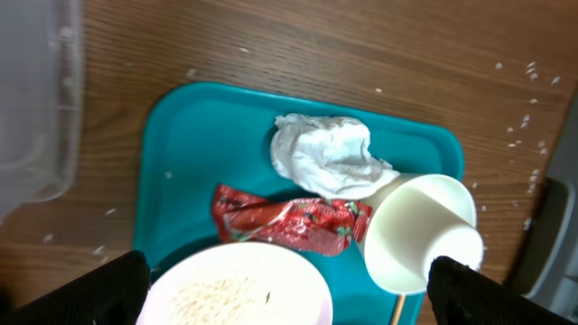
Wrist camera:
Tell me the x, y, z offset in m from the gripper's fingertips to the small white cup, along camera axes x right, y down, z forward.
Answer:
(0.107, 0.017, 0.140)
Output the position of the red wrapper minus the position of the fingertips, along camera axes x right, y down, z forward, in m.
Answer:
(0.024, 0.021, 0.165)
